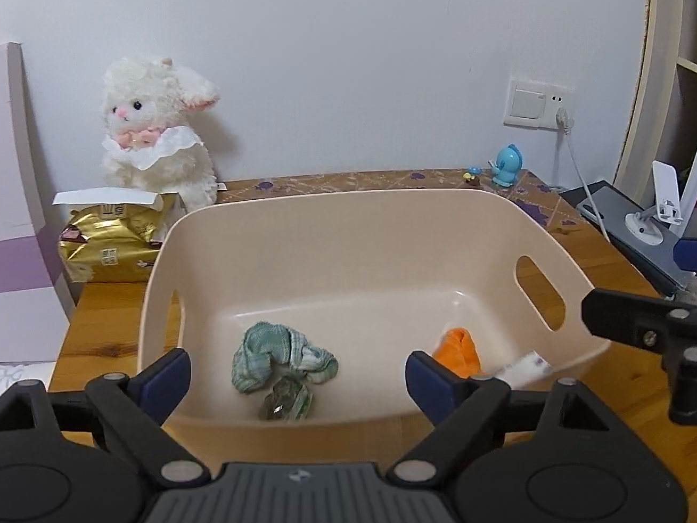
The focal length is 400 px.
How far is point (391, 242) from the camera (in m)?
0.349
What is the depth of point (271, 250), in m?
0.338
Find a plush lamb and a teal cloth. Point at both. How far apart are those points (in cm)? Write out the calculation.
Plush lamb: pixel (152, 147), depth ≈ 42.8 cm
Teal cloth: pixel (267, 346), depth ≈ 27.3 cm
Gap across the image ≈ 24.2 cm
Depth gap = 42.8 - 27.3 = 15.5 cm
Straight-line distance = √(gap across the image² + depth gap²) = √(24.2² + 15.5²) = 28.7 cm
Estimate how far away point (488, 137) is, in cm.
61.3
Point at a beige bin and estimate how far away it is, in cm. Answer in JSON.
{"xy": [371, 274], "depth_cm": 36.5}
